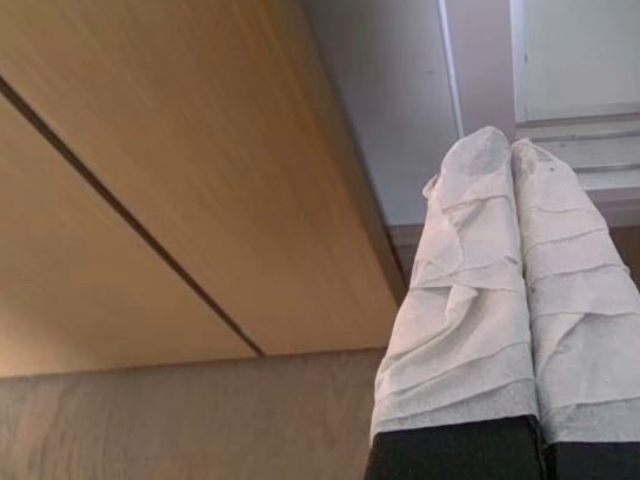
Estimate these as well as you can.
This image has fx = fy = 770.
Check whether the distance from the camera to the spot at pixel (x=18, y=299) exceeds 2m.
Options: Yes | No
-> No
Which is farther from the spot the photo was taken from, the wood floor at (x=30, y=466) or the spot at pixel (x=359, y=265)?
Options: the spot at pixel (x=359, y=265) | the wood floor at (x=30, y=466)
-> the wood floor at (x=30, y=466)
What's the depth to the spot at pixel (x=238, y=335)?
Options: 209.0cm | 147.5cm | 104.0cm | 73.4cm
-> 73.4cm
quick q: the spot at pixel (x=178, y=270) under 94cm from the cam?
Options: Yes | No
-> Yes
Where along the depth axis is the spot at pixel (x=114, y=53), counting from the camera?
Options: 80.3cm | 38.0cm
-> 38.0cm
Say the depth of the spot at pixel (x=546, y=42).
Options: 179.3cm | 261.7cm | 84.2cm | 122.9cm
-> 84.2cm
